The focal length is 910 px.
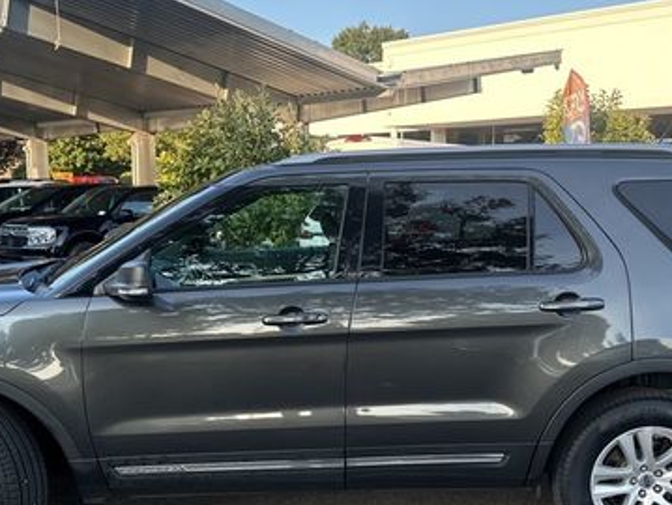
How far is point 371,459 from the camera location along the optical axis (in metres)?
3.84

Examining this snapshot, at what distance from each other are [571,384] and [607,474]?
460 millimetres

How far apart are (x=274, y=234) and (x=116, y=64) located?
663 inches

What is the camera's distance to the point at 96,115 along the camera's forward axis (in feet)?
90.1

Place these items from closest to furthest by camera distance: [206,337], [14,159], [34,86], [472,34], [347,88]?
[206,337] → [347,88] → [34,86] → [472,34] → [14,159]

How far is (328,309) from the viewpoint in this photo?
149 inches

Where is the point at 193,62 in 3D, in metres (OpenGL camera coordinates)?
(-3.27, 4.35, -21.01)

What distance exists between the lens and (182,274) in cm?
400

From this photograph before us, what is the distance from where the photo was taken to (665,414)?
3.87 metres

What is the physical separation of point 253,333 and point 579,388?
4.58 ft

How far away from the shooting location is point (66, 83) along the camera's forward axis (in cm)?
2436

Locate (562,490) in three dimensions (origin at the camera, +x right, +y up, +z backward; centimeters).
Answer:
(99, -104, -390)

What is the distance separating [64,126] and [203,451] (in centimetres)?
3050

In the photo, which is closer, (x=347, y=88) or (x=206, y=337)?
(x=206, y=337)

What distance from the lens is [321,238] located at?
4066mm

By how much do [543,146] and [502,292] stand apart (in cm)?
80

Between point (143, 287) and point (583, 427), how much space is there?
198 cm

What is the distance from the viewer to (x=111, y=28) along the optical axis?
18649 mm

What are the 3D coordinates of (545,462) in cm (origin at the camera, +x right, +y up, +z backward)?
(92, -92, -392)

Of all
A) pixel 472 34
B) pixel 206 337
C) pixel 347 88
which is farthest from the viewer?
pixel 472 34

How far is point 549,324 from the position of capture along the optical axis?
12.5ft

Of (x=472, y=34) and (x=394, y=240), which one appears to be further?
(x=472, y=34)

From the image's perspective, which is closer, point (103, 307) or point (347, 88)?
point (103, 307)
